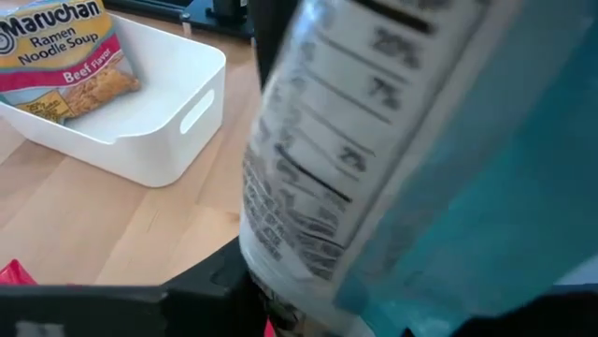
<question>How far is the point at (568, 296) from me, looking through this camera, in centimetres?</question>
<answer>3.9 centimetres</answer>
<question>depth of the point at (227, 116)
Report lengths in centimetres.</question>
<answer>36.7 centimetres</answer>
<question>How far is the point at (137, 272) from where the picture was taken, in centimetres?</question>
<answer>24.5 centimetres</answer>
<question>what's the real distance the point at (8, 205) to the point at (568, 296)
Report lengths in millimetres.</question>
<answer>368 millimetres</answer>
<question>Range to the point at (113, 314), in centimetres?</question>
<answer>3.6 centimetres</answer>
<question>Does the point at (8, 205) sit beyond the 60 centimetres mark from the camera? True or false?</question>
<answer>false</answer>
